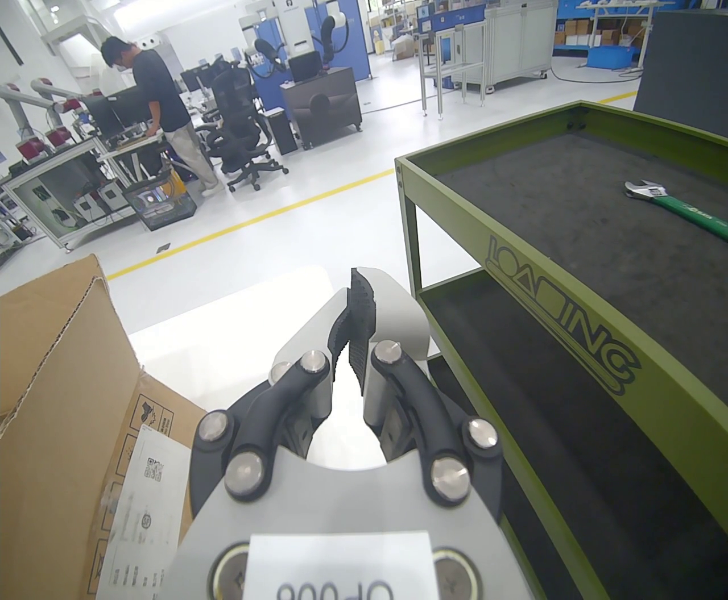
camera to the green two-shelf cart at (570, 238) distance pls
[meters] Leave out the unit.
0.291
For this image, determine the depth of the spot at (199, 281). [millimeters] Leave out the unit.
1660
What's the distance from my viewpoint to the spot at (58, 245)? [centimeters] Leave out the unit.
266.0
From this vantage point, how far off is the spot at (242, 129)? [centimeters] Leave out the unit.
241.5
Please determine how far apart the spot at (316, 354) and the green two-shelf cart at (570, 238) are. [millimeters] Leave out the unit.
342
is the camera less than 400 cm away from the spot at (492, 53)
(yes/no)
yes
